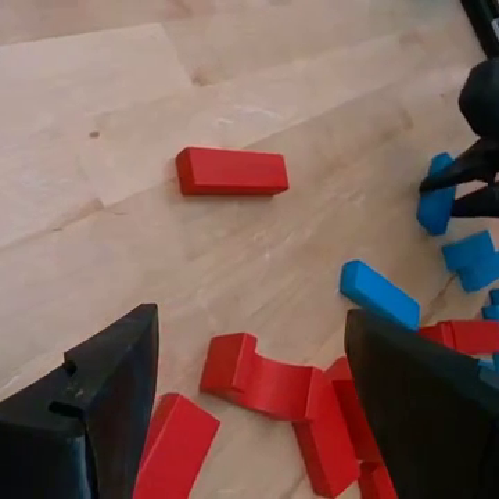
(1) Tell me whether the blue block at pixel 366,286 is left or right of the end effector.
Solution: Right.
(2) By how much should the gripper move forward to bring its tips level with the long red block at pixel 261,383?
Solution: ~0.111 meters.
(3) hmm, the long red block at pixel 261,383... left of my hand or right?
Solution: Right.
